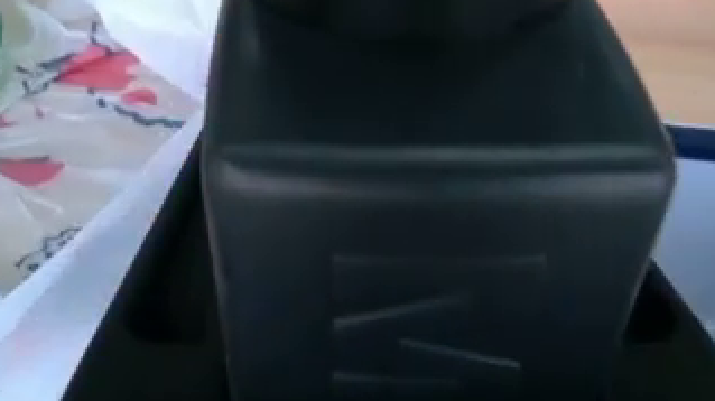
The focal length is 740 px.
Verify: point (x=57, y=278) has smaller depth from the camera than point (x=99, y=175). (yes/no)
Yes.
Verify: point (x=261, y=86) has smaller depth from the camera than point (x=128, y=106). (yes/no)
Yes.
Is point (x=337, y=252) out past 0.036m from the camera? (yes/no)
Yes.
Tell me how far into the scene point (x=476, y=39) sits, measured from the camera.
0.066m.
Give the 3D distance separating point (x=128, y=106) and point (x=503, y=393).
0.282m.
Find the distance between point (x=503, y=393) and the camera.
0.071m.
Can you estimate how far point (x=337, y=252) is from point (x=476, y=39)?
0.023m.
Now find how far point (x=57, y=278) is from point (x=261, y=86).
0.158m.
